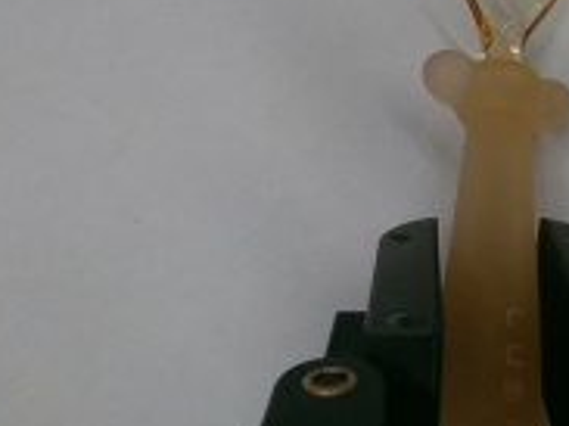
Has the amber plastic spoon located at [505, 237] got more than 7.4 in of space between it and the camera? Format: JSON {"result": false}
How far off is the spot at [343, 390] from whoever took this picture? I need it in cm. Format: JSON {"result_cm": 6.6}
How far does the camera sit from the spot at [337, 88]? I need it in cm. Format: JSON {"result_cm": 12.4}
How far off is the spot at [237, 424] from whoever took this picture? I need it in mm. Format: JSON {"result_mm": 110}
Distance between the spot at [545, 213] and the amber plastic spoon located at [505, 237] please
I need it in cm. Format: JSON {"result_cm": 1.7}
